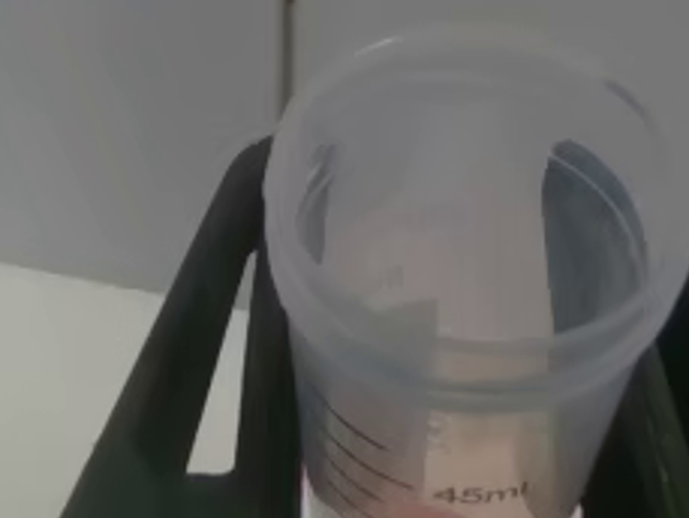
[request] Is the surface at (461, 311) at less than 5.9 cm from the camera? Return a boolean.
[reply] False
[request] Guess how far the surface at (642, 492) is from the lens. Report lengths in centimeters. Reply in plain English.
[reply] Relative to the camera, the surface at (642, 492) sits at a depth of 8.2 cm.
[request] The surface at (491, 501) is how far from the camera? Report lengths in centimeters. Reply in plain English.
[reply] The depth of the surface at (491, 501) is 9.4 cm.
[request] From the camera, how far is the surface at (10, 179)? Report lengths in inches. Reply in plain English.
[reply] The range from the camera to the surface at (10, 179) is 16.2 in.
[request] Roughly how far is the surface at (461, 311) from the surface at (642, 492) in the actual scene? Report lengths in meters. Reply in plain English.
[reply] The surface at (461, 311) and the surface at (642, 492) are 0.045 m apart.
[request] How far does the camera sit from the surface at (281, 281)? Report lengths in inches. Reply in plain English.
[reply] Looking through the camera, the surface at (281, 281) is about 3.7 in away.
